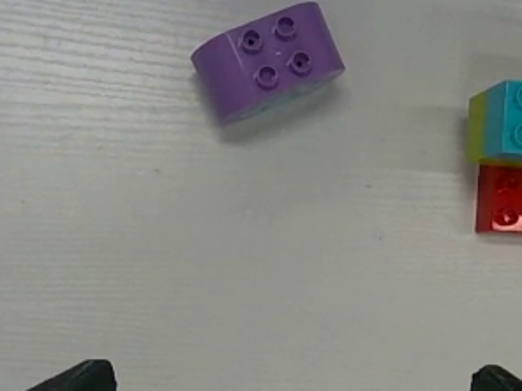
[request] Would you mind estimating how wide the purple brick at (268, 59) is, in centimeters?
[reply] 3.4 centimeters.
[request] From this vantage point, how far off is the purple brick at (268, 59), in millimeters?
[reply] 290 millimeters.
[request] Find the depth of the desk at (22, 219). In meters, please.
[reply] 0.312 meters.
